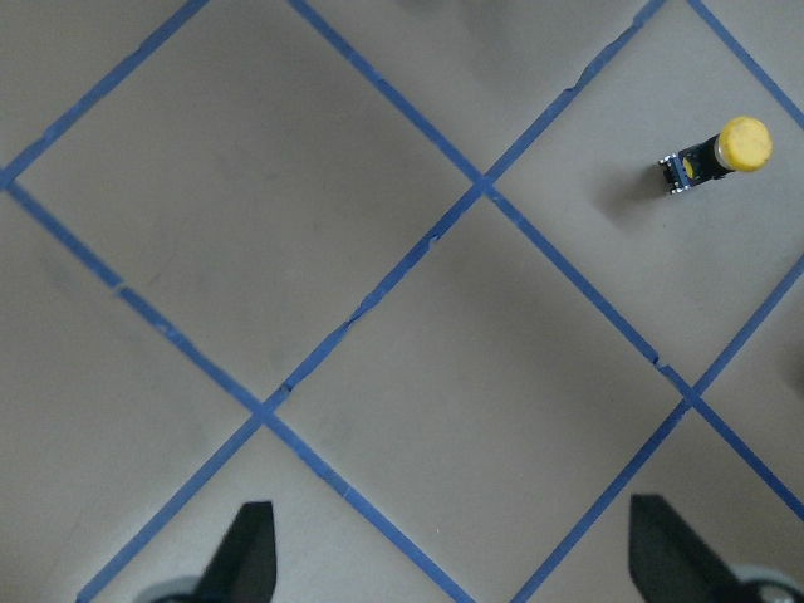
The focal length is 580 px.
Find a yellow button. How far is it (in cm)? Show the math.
Pixel: (746, 143)
Edges: (745, 116), (745, 170)
Size in the image = 170 − 116 = 54 px
Real size ≈ 3.8 cm
Distance from the camera = focal length × real size / size in the image = 580 × 3.8 / 54 = 40.8 cm
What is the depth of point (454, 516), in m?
0.44
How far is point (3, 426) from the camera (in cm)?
39.3
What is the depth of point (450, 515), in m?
0.44
